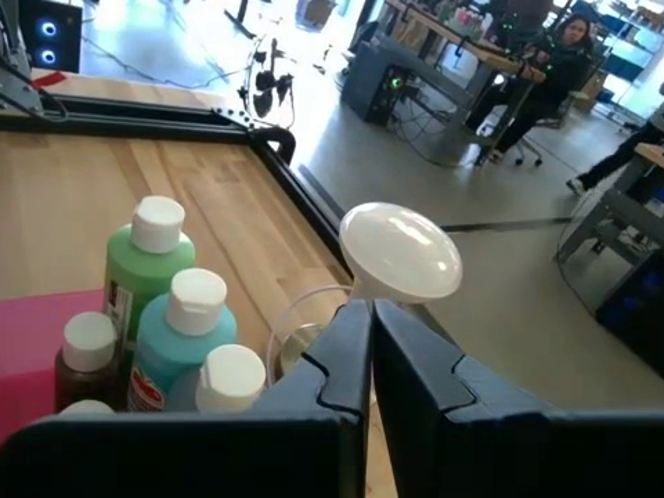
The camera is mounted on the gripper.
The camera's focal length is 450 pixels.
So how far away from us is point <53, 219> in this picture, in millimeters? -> Maybe 446 millimeters.
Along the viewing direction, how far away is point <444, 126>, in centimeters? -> I'd estimate 345.9 centimeters.
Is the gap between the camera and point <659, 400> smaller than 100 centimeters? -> No.
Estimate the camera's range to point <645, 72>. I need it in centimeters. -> That's 451.5 centimeters.
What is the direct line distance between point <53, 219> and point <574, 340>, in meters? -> Somewhere around 2.396 meters.
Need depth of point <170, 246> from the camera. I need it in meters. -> It's 0.258 meters away.
